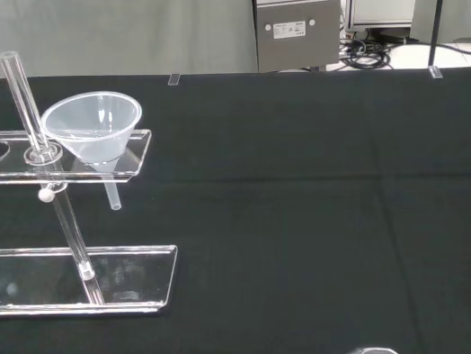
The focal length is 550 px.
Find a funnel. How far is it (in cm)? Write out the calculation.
Pixel: (93, 123)
Edges: (55, 103), (127, 140)
Size in pixels = √((127 - 55)² + (140 - 103)²) = 81 px
Real size ≈ 8.2 cm
Distance = focal length · real size / size in pixels = 550 · 8.2 / 81 = 55.7 cm
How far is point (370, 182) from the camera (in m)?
0.80
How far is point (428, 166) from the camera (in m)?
0.82
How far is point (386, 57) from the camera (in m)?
2.25
